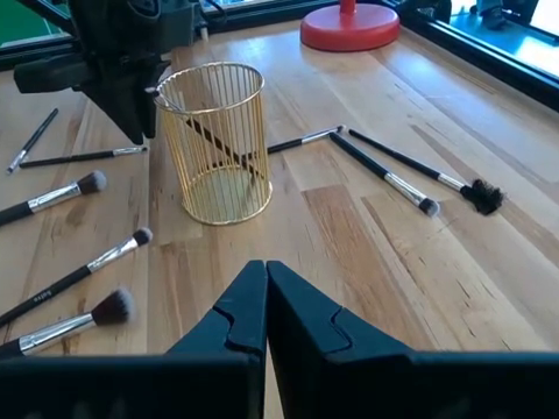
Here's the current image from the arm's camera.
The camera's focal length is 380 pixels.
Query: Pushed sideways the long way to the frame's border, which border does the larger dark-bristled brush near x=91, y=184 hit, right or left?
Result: Right
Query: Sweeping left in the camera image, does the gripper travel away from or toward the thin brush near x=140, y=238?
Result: Toward
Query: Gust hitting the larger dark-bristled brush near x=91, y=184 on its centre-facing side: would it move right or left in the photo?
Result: Left
